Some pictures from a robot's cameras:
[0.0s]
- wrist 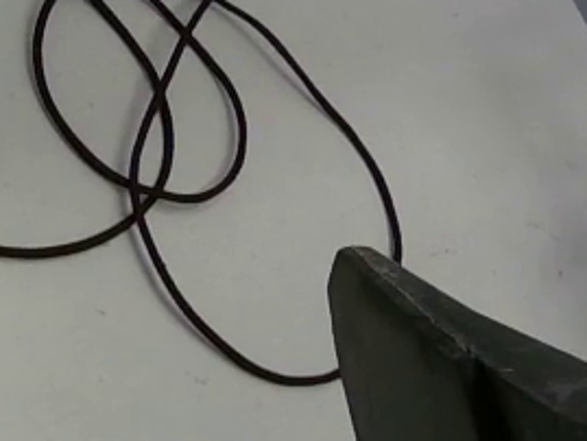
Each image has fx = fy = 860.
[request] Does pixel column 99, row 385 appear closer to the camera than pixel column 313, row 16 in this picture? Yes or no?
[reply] Yes
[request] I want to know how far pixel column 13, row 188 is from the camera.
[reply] About 35.1 centimetres
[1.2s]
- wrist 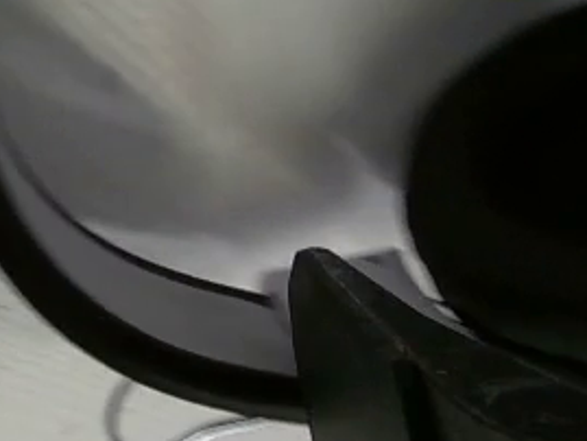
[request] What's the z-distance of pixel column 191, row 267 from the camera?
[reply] About 18.6 centimetres
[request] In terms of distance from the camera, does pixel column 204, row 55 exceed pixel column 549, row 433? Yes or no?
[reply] Yes
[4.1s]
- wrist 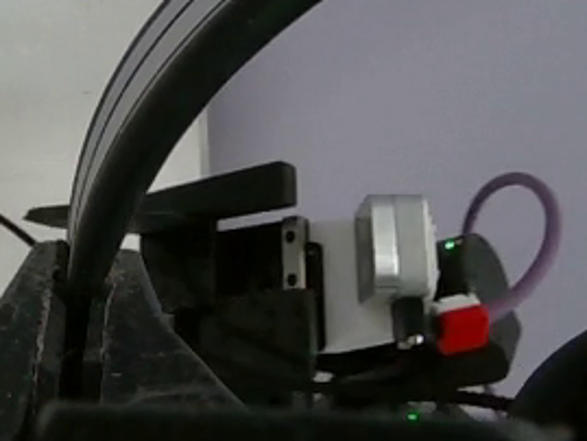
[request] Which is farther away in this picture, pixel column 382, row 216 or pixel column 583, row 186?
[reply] Pixel column 583, row 186
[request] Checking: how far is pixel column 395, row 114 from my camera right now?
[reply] About 86.8 centimetres
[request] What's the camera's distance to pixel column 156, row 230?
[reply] About 42.1 centimetres
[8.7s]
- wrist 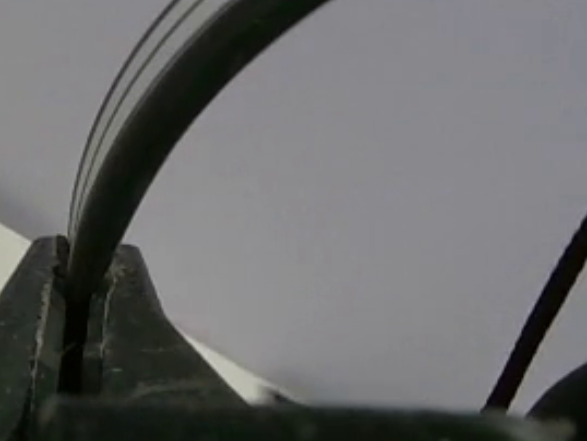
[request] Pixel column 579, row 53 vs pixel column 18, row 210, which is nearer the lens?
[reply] Pixel column 579, row 53
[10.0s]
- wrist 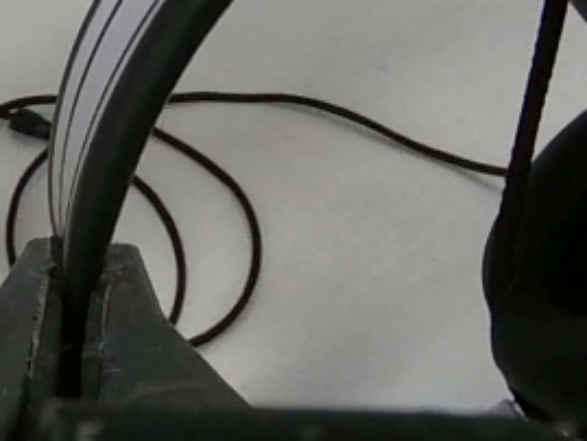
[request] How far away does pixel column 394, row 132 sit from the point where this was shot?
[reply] About 44.2 centimetres
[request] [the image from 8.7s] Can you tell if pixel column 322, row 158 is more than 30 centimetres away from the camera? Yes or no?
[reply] Yes
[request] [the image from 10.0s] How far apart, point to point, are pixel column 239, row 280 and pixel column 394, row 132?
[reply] About 11.1 centimetres
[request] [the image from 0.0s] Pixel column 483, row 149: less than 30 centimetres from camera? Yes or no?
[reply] No
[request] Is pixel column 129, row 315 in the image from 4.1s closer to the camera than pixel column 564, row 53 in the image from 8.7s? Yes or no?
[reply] Yes
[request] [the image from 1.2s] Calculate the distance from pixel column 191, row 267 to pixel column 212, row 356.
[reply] About 4.3 centimetres
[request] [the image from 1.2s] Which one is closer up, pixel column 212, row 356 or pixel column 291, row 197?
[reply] Pixel column 212, row 356
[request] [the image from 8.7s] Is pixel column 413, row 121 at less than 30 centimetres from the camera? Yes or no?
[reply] No
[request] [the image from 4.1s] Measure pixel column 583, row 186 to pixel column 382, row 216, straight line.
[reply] About 49.5 centimetres
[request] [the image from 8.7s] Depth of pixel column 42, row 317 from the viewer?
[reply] About 10.2 centimetres
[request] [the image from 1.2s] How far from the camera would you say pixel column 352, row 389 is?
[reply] About 11.1 centimetres
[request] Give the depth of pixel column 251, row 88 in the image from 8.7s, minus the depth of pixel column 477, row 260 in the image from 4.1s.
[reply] 16.0 centimetres
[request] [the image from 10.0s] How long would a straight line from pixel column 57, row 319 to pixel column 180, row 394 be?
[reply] About 2.8 centimetres
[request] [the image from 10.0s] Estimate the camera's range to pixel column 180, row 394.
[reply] About 8.2 centimetres
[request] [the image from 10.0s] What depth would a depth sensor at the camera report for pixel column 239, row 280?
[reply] About 40.2 centimetres
